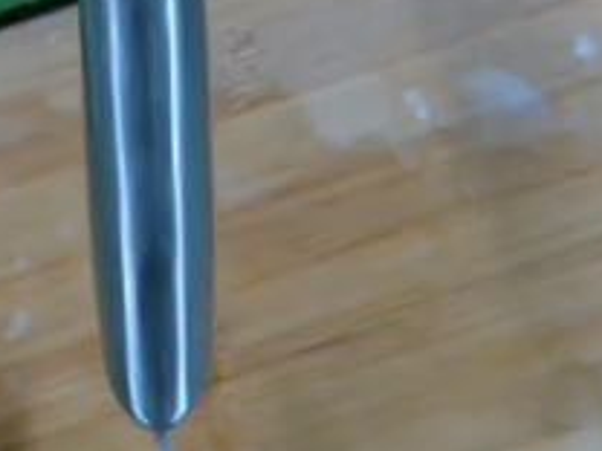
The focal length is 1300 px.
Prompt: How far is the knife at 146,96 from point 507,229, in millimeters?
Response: 160 mm

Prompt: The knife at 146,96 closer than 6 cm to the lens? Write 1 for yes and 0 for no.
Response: 0

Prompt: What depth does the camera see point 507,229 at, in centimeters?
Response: 27.7 cm

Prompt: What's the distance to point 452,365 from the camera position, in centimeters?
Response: 27.6 cm

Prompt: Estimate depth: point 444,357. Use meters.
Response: 0.275 m

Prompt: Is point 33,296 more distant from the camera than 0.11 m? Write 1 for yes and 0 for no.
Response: 1

